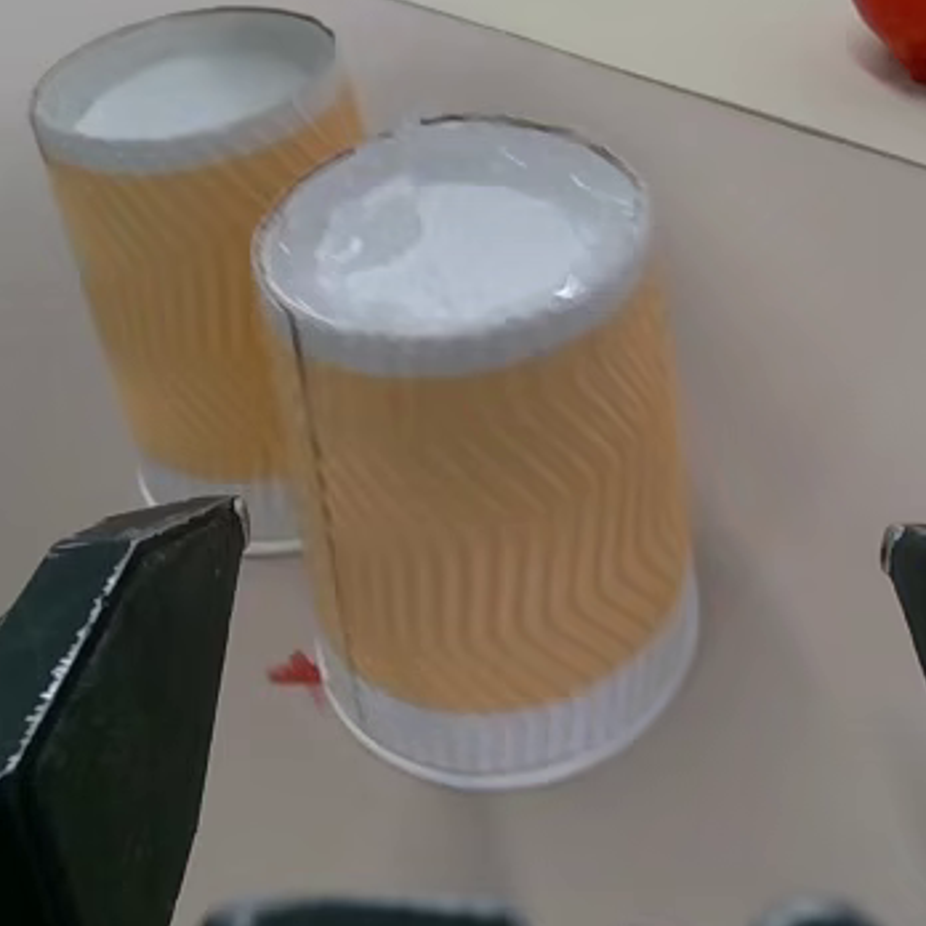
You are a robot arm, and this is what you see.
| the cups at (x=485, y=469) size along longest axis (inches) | 4 |
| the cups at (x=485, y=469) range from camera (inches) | 6 |
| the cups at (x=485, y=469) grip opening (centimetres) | 6 |
